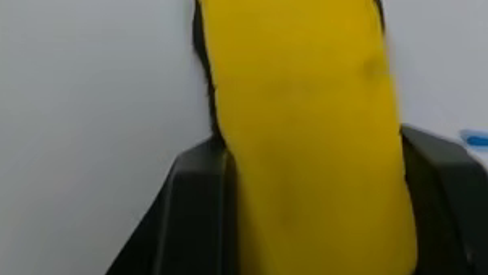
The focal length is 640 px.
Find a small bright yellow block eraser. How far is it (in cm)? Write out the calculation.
Pixel: (309, 122)
Edges: (220, 129), (394, 100)
Size in the image = √((394 - 220)² + (129 - 100)²) = 176 px
True size ≈ 2.6 cm
Depth = focal length × true size / size in the image = 640 × 2.6 / 176 = 9.5 cm
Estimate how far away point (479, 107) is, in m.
0.12
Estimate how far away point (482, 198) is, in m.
0.08
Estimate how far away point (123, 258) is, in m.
0.07
